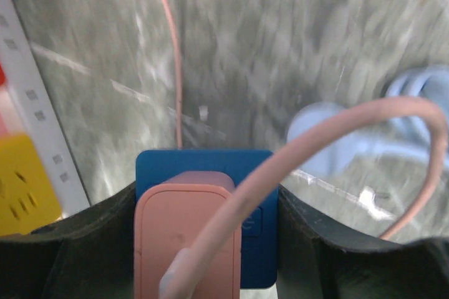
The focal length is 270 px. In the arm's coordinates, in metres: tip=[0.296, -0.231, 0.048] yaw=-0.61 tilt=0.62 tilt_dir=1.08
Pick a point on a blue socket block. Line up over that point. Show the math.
Blue socket block: at (265, 243)
Going straight down, the gripper lands at: (212, 182)
Offset right in the picture ≈ 0.027 m
Offset up in the picture ≈ -0.009 m
Picture right, in the arm's axes = (cos(yaw), sin(yaw)) = (cos(-0.61), sin(-0.61)) = (0.820, -0.573)
Picture up, in the arm's axes = (-sin(yaw), cos(yaw)) = (0.573, 0.820)
Move = offset right × picture right + offset up × picture up = 0.027 × (0.820, -0.573) + (-0.009) × (0.573, 0.820) = (0.017, -0.023) m
New position = tip + move = (0.296, -0.231) + (0.017, -0.023) = (0.313, -0.254) m
Length of the move = √(0.017² + (-0.023)²) = 0.029 m
Lined up before the move (within 0.02 m)? 0.029 ≥ 0.02, so no
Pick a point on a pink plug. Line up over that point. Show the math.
Pink plug: at (187, 243)
Going straight down, the gripper lands at: (212, 182)
Offset right in the picture ≈ 0.000 m
Offset up in the picture ≈ 0.006 m (measured in the arm's xy plane; from this camera angle, the point appears below the landing spot)
Picture right, in the arm's axes = (cos(yaw), sin(yaw)) = (cos(-0.61), sin(-0.61)) = (0.820, -0.573)
Picture up, in the arm's axes = (-sin(yaw), cos(yaw)) = (0.573, 0.820)
Move = offset right × picture right + offset up × picture up = 0.000 × (0.820, -0.573) + 0.006 × (0.573, 0.820) = (0.003, 0.005) m
New position = tip + move = (0.296, -0.231) + (0.003, 0.005) = (0.299, -0.226) m
Length of the move = √(0.003² + 0.005²) = 0.006 m
Lined up before the move (within 0.02 m)? 0.006 < 0.02, so yes
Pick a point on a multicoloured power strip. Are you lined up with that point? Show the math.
Multicoloured power strip: at (3, 187)
Going straight down, the gripper lands at: (212, 182)
Offset right in the picture ≈ -0.102 m
Offset up in the picture ≈ 0.003 m
Picture right, in the arm's axes = (cos(yaw), sin(yaw)) = (cos(-0.61), sin(-0.61)) = (0.820, -0.573)
Picture up, in the arm's axes = (-sin(yaw), cos(yaw)) = (0.573, 0.820)
Move = offset right × picture right + offset up × picture up = -0.102 × (0.820, -0.573) + 0.003 × (0.573, 0.820) = (-0.082, 0.061) m
New position = tip + move = (0.296, -0.231) + (-0.082, 0.061) = (0.214, -0.170) m
Length of the move = √((-0.082)² + 0.061²) = 0.102 m
Lined up (within 0.02 m)? 0.102 ≥ 0.02, so no
